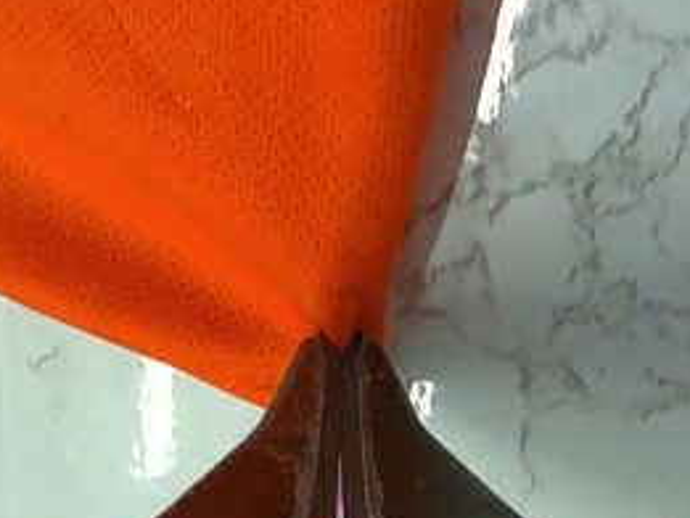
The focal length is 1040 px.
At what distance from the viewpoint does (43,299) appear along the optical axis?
0.18 m

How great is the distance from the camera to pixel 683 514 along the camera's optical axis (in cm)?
13.7

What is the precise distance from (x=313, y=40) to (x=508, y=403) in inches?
2.23

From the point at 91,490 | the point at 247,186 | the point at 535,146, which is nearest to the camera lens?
the point at 535,146

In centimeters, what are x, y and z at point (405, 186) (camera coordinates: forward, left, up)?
(13.6, -0.8, 1.0)

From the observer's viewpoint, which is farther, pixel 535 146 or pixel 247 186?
pixel 247 186

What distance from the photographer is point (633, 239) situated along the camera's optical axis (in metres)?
0.12

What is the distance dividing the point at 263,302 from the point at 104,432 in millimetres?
61

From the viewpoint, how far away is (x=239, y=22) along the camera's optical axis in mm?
138

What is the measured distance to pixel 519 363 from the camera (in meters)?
0.14

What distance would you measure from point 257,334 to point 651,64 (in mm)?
75

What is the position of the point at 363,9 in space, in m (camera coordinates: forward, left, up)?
(0.126, -0.002, 0.031)

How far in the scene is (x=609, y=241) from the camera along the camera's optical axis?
125 millimetres

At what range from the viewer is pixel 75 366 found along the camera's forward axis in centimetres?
19.7

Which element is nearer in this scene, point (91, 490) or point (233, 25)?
point (233, 25)

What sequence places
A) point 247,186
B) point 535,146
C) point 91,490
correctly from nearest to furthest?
point 535,146 < point 247,186 < point 91,490

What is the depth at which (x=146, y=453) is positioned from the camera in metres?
0.20

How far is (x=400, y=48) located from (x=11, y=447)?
0.459 ft

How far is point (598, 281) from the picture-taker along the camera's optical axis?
129mm

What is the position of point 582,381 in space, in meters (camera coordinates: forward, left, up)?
(0.137, -0.031, -0.016)

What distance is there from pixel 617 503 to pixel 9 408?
0.13 m

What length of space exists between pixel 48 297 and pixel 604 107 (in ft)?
0.34
